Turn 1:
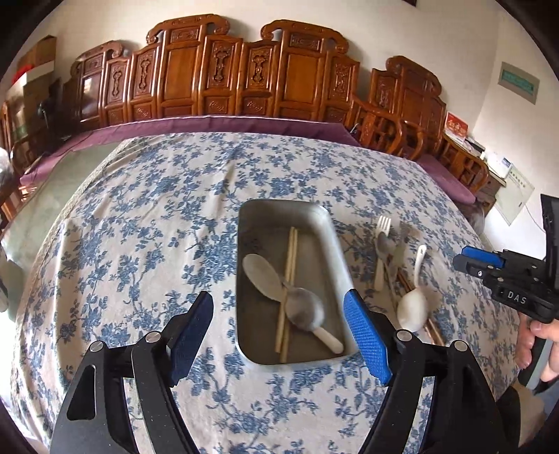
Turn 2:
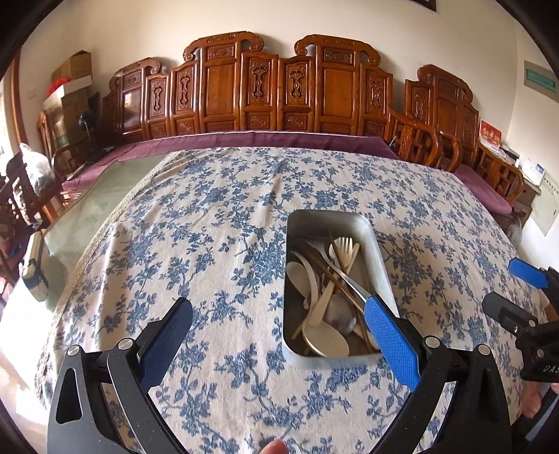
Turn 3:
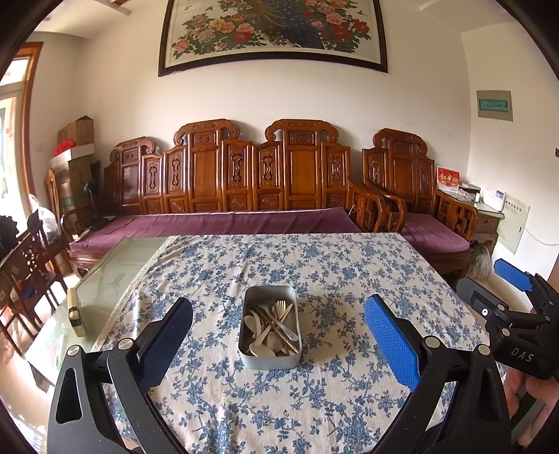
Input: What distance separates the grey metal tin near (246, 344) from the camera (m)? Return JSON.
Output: {"estimate_m": 0.413}
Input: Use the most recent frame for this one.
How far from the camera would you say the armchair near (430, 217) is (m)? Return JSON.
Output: {"estimate_m": 1.392}
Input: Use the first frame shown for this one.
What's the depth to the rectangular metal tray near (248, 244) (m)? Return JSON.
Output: {"estimate_m": 0.300}
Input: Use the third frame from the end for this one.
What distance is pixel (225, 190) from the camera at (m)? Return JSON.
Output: {"estimate_m": 0.383}
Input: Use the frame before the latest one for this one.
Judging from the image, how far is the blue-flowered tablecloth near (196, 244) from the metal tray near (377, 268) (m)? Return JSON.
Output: {"estimate_m": 0.275}
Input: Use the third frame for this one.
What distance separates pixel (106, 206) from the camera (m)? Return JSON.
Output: {"estimate_m": 1.474}
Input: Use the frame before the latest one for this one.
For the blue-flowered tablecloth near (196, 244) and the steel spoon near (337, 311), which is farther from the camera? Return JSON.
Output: {"estimate": "blue-flowered tablecloth"}
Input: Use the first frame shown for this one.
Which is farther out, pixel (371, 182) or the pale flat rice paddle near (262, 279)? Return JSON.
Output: {"estimate": "pixel (371, 182)"}
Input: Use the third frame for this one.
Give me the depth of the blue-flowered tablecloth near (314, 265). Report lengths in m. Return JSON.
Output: {"estimate_m": 0.703}
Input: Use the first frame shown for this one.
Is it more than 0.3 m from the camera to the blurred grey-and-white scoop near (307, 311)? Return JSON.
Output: {"estimate": false}
